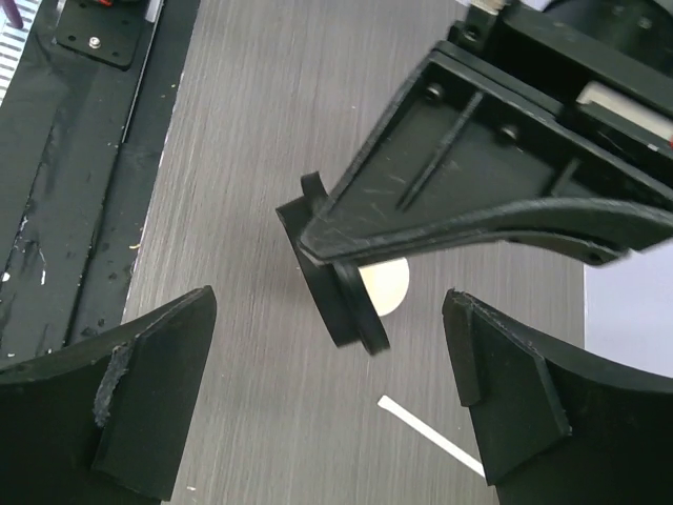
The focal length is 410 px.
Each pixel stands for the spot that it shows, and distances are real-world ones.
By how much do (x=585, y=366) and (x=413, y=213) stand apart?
76 mm

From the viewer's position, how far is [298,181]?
0.506 meters

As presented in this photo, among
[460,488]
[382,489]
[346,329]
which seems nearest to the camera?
[346,329]

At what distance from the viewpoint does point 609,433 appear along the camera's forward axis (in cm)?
6.2

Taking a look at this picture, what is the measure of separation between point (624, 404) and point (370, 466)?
49.1cm

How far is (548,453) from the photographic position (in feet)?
0.260

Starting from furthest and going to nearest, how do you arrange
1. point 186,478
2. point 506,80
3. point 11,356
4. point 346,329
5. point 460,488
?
1. point 460,488
2. point 186,478
3. point 11,356
4. point 346,329
5. point 506,80

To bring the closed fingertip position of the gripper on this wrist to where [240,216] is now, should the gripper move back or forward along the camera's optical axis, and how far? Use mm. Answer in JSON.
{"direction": "forward", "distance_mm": 319}

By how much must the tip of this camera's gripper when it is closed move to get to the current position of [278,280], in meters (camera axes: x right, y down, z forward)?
(-0.066, 0.015, 0.326)

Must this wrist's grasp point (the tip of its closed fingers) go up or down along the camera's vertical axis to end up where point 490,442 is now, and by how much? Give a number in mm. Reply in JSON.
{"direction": "down", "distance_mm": 33}

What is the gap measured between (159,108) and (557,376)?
479mm

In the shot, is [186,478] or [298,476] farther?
[298,476]

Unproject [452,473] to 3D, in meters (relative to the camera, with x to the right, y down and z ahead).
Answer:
(0.151, 0.292, 0.538)

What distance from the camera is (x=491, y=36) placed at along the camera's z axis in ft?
0.441

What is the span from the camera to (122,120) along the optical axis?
0.429 meters

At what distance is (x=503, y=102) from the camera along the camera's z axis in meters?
0.134

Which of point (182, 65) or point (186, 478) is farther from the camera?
point (182, 65)

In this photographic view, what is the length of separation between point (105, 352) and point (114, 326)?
0.362 meters

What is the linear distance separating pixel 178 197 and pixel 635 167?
41.3cm

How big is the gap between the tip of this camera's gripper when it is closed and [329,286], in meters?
0.014

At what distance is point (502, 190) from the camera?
0.143m

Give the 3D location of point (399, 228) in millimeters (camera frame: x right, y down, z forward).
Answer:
(21, -8, 143)

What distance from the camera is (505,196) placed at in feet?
0.466

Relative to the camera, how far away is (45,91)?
15.72 inches

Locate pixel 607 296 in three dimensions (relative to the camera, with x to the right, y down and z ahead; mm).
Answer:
(450, 74, 681)

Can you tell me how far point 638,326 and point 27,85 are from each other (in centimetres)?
84.3

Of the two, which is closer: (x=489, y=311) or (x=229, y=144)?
(x=489, y=311)
